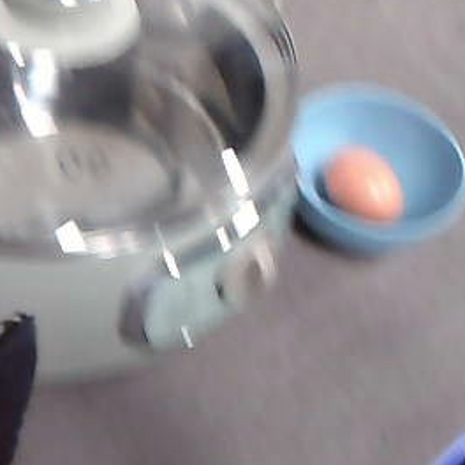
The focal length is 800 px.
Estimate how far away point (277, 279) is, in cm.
48.4
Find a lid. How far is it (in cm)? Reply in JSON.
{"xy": [18, 115], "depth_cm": 44.2}
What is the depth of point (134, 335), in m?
0.367
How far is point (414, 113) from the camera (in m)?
0.542
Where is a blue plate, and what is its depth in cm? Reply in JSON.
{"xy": [342, 115], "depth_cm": 54.5}
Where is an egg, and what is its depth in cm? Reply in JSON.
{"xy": [361, 185], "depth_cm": 50.3}
